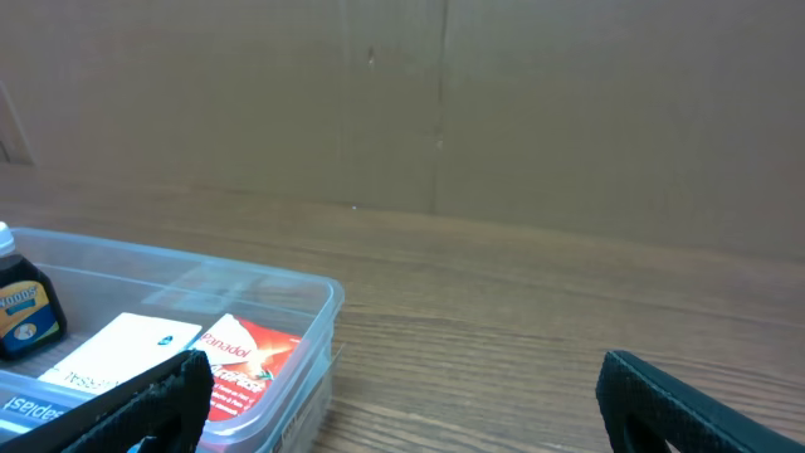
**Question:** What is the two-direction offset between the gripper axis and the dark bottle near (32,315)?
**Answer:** left: 0.309 meters, then down: 0.138 meters

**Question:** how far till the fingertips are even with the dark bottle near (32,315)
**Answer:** approx. 0.203 meters

